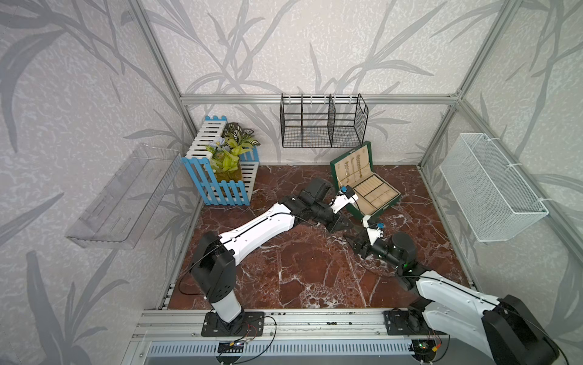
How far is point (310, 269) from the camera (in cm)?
87.0
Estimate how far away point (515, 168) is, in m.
0.694
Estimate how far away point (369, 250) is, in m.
0.731
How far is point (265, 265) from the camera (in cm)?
88.3
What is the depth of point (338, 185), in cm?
100.7
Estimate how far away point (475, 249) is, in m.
0.903
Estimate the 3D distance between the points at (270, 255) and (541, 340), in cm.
76.6
